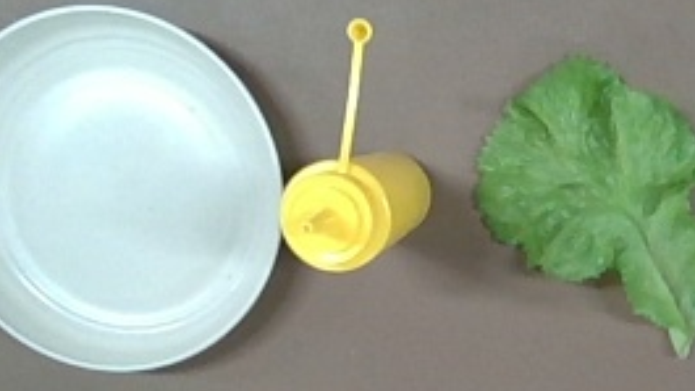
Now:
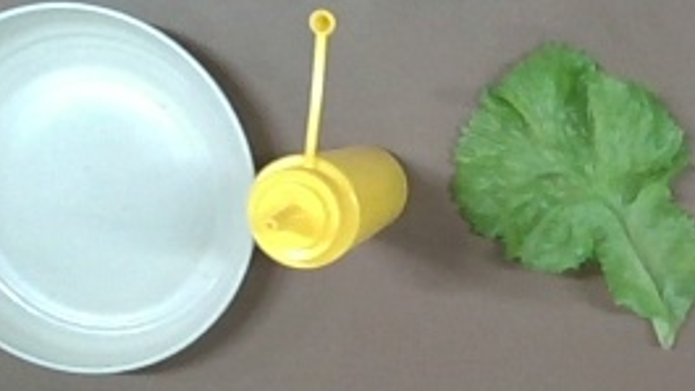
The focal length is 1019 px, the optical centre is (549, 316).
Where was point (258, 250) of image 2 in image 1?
[286, 252]
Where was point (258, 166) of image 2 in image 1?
[287, 170]
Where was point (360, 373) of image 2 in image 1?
[379, 377]
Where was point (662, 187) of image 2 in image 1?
[681, 199]
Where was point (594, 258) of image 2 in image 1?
[614, 268]
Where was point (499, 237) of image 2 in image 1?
[520, 245]
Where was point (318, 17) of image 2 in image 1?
[356, 25]
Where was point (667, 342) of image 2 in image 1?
[683, 352]
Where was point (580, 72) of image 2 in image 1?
[605, 84]
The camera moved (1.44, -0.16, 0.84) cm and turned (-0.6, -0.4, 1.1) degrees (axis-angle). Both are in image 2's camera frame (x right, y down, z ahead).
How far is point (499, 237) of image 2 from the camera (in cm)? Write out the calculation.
In image 1: (520, 245)
Lens distortion: small
Without the rotation = (520, 245) rotated by (0.6, 0.4, -1.1) degrees = (526, 235)
Shift in x = 526 - 499 = 27 px
Pixels from centre = 526 - 549 = -23 px
Depth = (focal length · move right - pixels from centre · move ahead) / shift = (1019 · 1.44 - (-23) · 0.84) / 27 = (1467.36 - (-19.32)) / 27 = 1486.68 / 27 = 55.1 cm
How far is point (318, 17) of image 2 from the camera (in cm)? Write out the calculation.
In image 1: (356, 25)
Lens distortion: small
Without the rotation = (356, 25) rotated by (0.6, 0.4, -1.1) degrees = (357, 18)
Shift in x = 357 - 318 = 39 px
Pixels from centre = 357 - 549 = -192 px
Depth = (focal length · move right - pixels from centre · move ahead) / shift = (1019 · 1.44 - (-192) · 0.84) / 39 = (1467.36 - (-161.28)) / 39 = 1628.64 / 39 = 41.8 cm
